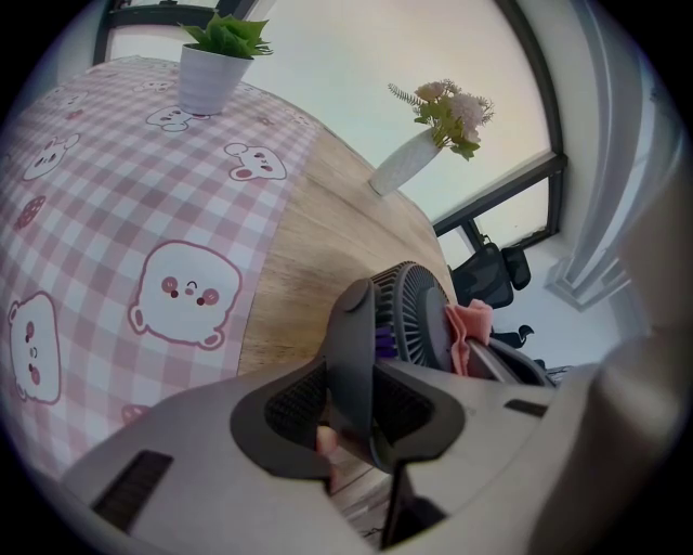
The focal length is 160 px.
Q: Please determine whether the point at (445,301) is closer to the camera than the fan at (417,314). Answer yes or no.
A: No
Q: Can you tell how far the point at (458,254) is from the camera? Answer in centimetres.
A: 138.0
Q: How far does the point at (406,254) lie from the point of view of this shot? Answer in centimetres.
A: 35.6
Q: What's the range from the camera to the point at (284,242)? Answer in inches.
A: 6.5
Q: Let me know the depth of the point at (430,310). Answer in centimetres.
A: 12.7
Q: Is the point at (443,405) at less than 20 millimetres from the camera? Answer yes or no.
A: No
